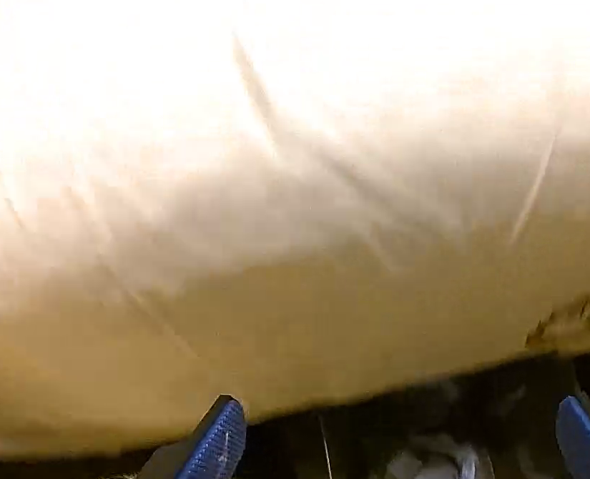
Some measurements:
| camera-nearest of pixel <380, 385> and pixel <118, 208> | pixel <118, 208> |
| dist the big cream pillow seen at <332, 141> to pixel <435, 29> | 43 mm |
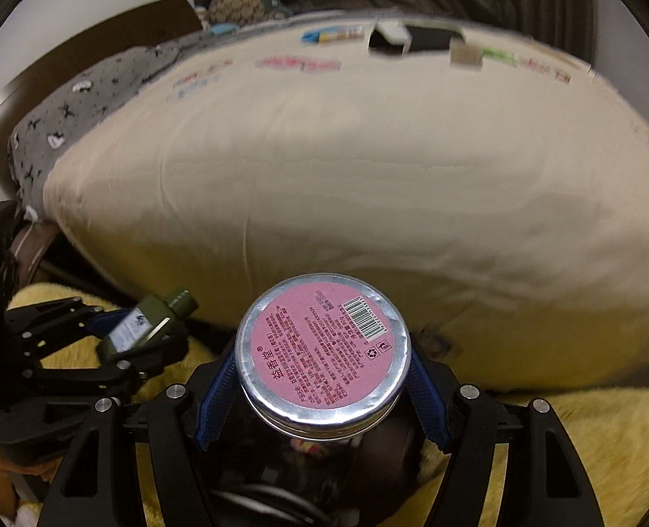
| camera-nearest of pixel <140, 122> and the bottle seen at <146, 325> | the bottle seen at <146, 325> |
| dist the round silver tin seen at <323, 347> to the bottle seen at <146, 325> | 117 mm |
